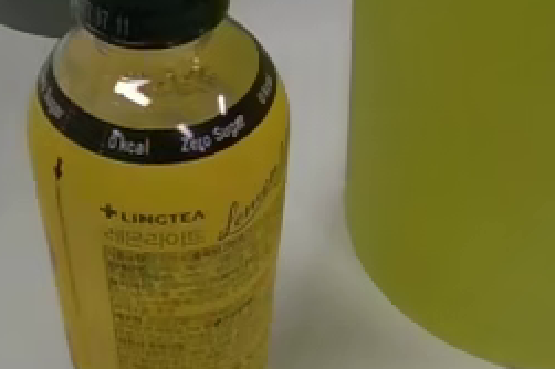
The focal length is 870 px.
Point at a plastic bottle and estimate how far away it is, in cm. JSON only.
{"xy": [158, 153], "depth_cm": 18.2}
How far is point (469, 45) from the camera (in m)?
0.239
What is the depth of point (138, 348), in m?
0.230
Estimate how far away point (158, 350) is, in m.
0.229
